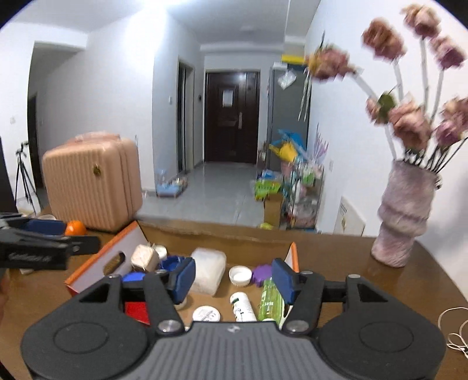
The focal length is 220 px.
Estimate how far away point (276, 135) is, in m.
2.796
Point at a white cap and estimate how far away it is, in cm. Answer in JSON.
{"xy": [240, 275], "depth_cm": 38.2}
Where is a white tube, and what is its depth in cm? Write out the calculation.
Pixel: (243, 307)
Edges: (232, 311), (251, 305)
Apparent size = √((251 - 232)² + (311 - 305)²) = 20 px
Real size ≈ 2.9 cm
Distance = focal length · real size / apparent size = 220 · 2.9 / 20 = 31.9 cm
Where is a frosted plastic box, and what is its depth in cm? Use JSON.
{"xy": [208, 270], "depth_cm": 35.9}
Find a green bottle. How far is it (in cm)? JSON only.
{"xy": [271, 301], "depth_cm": 30.4}
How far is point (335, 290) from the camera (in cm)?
8.9
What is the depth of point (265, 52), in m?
3.645
